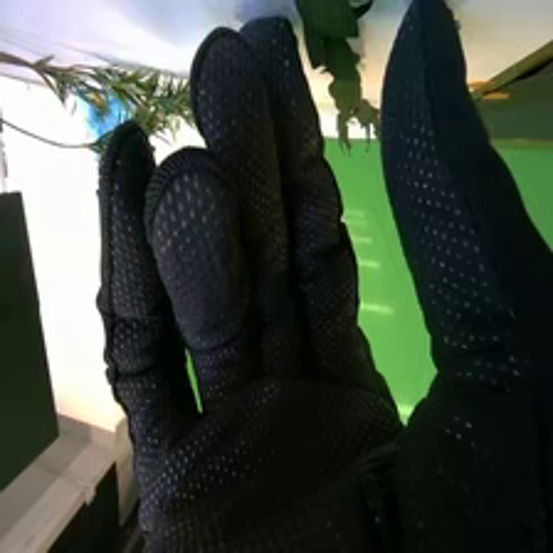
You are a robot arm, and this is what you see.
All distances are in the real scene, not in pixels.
[INFO] the spot at (65, 176) → the spot at (75, 272) length: 46.6 cm
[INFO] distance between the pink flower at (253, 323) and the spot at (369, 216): no pink flower in this image
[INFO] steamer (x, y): not visible
[INFO] the spot at (381, 302) observed depth: 82.6 cm
